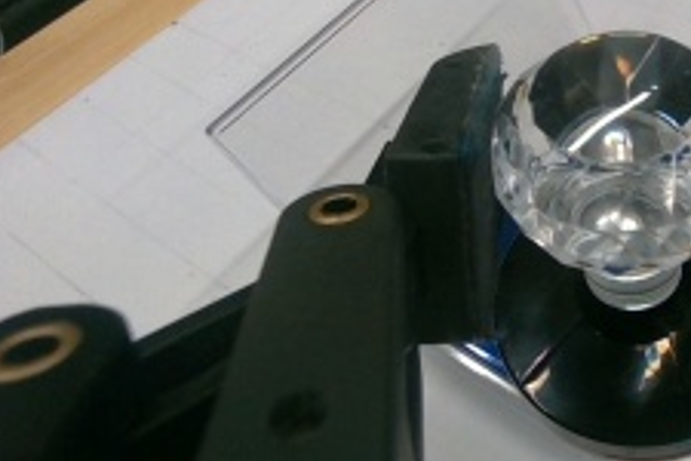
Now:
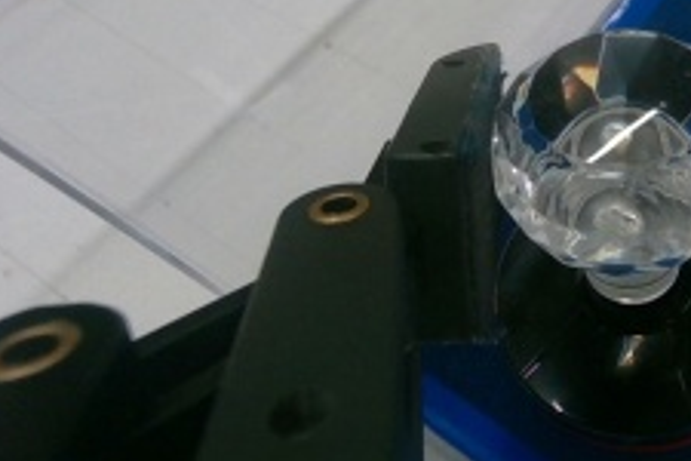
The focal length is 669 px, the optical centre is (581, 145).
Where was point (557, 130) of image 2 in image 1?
moved
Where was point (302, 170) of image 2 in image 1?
hidden
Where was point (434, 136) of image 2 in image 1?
on the gripper
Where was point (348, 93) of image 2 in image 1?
hidden
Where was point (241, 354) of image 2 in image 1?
on the gripper
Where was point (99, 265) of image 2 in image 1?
[246, 268]
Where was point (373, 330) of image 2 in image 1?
on the gripper
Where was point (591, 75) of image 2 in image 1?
moved
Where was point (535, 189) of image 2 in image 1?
moved
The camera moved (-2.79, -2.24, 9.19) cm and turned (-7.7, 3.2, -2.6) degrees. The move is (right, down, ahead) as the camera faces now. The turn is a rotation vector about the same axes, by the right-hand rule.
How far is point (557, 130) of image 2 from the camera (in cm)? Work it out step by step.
In image 1: it moved, so can't triangulate
Depth by eye ≈ 9.3 cm
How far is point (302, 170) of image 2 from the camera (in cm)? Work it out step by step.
In image 1: hidden, so can't triangulate
Depth by eye ≈ 17.4 cm
